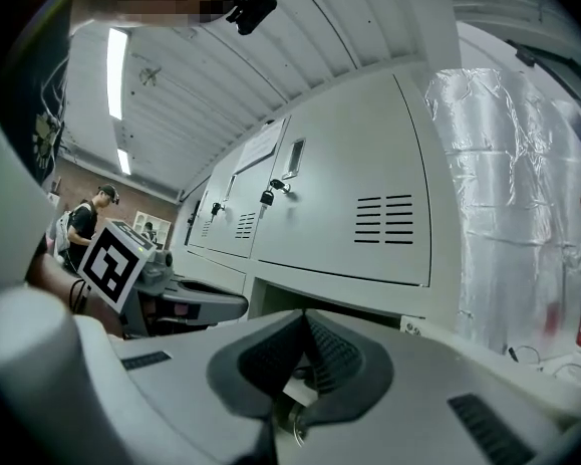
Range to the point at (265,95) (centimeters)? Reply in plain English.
Relative to the camera, the point at (265,95) sits at a depth of 124.8 centimeters.

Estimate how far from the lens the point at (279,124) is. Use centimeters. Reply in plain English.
The point at (279,124) lies at roughly 41.3 centimeters from the camera.

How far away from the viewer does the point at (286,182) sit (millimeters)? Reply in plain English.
Measured from the camera, the point at (286,182) is 294 millimeters away.

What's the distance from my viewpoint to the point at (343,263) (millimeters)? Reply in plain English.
The point at (343,263) is at a depth of 175 millimeters.

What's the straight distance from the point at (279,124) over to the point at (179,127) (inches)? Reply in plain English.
The distance separating the point at (279,124) and the point at (179,127) is roughly 93.2 inches.

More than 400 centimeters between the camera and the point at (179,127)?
no

